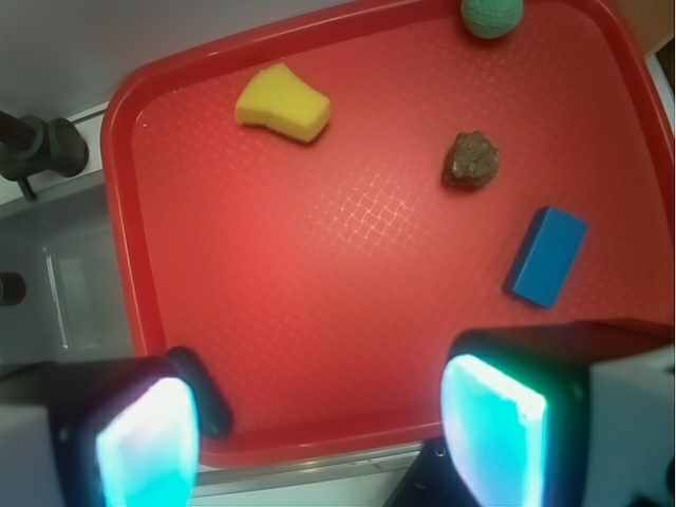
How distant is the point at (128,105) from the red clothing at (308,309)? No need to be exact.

Not visible.

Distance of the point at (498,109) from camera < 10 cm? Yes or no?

No.

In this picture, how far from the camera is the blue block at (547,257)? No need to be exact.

Approximately 22 cm.

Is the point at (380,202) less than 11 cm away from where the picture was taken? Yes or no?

No.

